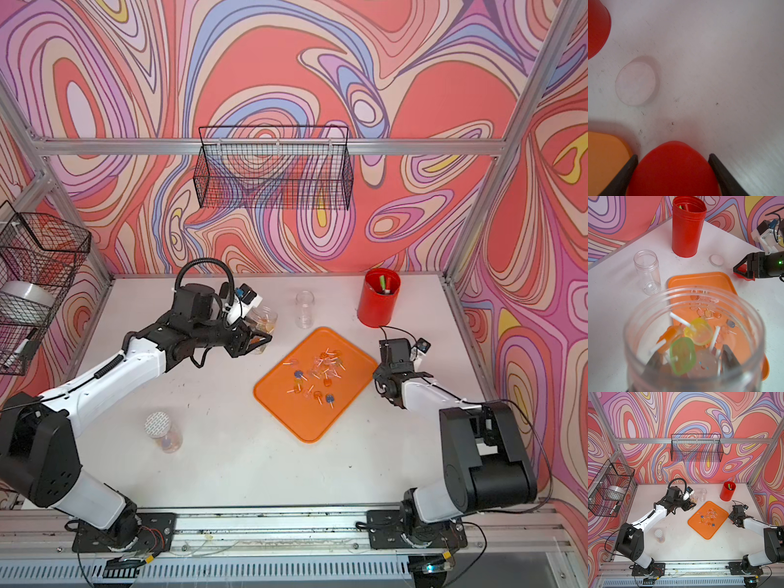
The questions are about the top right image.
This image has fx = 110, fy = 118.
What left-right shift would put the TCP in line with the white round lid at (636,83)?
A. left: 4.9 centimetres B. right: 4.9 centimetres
A.
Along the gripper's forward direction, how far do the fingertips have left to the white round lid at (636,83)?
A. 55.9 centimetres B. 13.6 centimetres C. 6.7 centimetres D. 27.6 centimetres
C.
